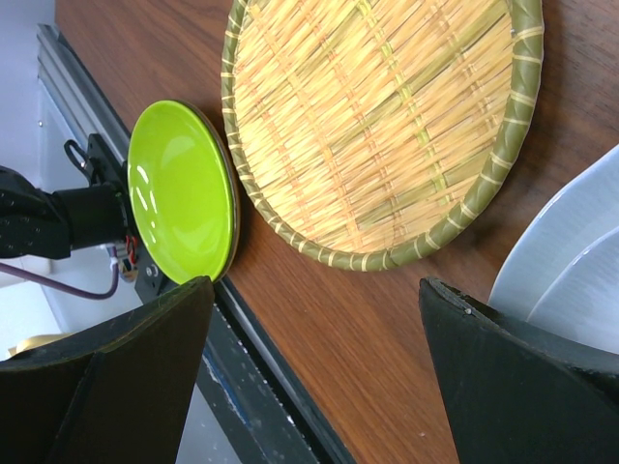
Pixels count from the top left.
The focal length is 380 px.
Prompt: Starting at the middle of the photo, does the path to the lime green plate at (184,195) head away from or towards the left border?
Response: towards

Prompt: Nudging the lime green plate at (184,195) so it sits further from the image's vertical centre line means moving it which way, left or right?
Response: left

